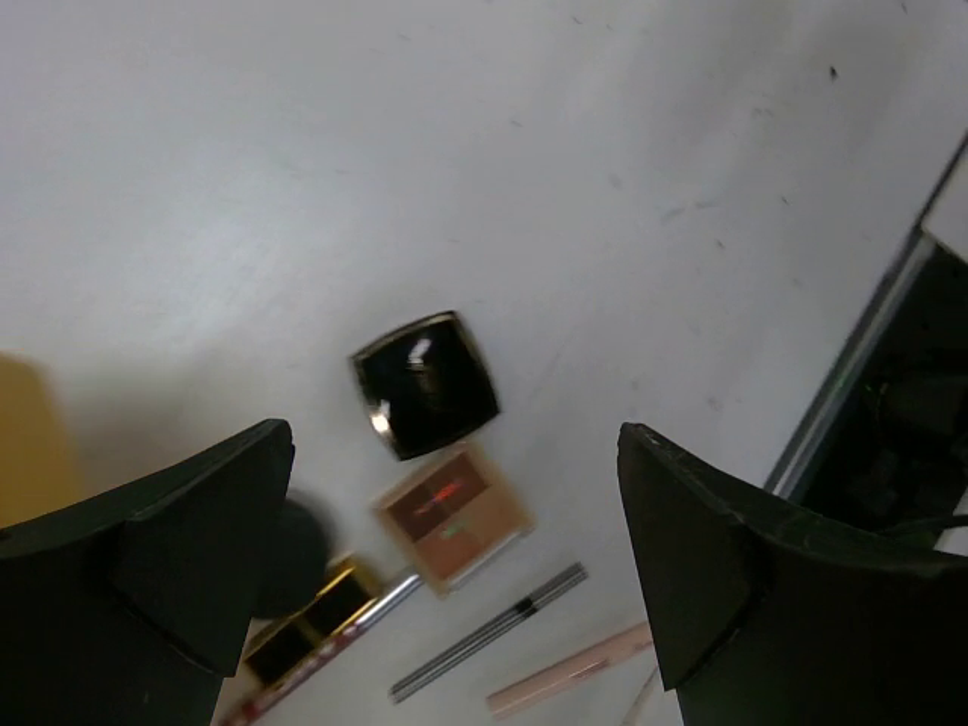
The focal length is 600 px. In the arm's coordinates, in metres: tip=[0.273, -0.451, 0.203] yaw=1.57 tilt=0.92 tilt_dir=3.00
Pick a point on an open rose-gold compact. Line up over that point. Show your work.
Open rose-gold compact: pixel (452, 518)
Spot straight below the gripper: (407, 406)
Offset right in the image ≈ 0.027 m
Offset up in the image ≈ -0.062 m
Image right, in the arm's axes = (cos(yaw), sin(yaw)) = (cos(1.57), sin(1.57)) = (0.001, 1.000)
Image up, in the arm's axes = (-sin(yaw), cos(yaw)) = (-1.000, 0.001)
Move = offset right * image right + offset up * image up = 0.027 * (0.001, 1.000) + (-0.062) * (-1.000, 0.001) = (0.062, 0.027) m
Goal = tip + move = (0.273, -0.451) + (0.062, 0.027) = (0.335, -0.424) m
Length of the move = sqrt(0.062^2 + 0.027^2) = 0.068 m
Lined up before the move (within 0.02 m)? 0.068 >= 0.02, so no
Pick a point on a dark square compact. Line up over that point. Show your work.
Dark square compact: pixel (425, 383)
Spot straight below the gripper: (407, 406)
Offset right in the image ≈ 0.010 m
Offset up in the image ≈ 0.012 m
Image right, in the arm's axes = (cos(yaw), sin(yaw)) = (cos(1.57), sin(1.57)) = (0.001, 1.000)
Image up, in the arm's axes = (-sin(yaw), cos(yaw)) = (-1.000, 0.001)
Move = offset right * image right + offset up * image up = 0.010 * (0.001, 1.000) + 0.012 * (-1.000, 0.001) = (-0.012, 0.010) m
Goal = tip + move = (0.273, -0.451) + (-0.012, 0.010) = (0.261, -0.441) m
Length of the move = sqrt((-0.012)^2 + 0.010^2) = 0.016 m
Lined up before the move (within 0.02 m)? 0.016 < 0.02, so yes
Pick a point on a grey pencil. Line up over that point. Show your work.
Grey pencil: pixel (487, 634)
Spot straight below the gripper: (407, 406)
Offset right in the image ≈ 0.048 m
Offset up in the image ≈ -0.131 m
Image right, in the arm's axes = (cos(yaw), sin(yaw)) = (cos(1.57), sin(1.57)) = (0.001, 1.000)
Image up, in the arm's axes = (-sin(yaw), cos(yaw)) = (-1.000, 0.001)
Move = offset right * image right + offset up * image up = 0.048 * (0.001, 1.000) + (-0.131) * (-1.000, 0.001) = (0.131, 0.048) m
Goal = tip + move = (0.273, -0.451) + (0.131, 0.048) = (0.404, -0.403) m
Length of the move = sqrt(0.131^2 + 0.048^2) = 0.140 m
Lined up before the move (within 0.02 m)? 0.140 >= 0.02, so no
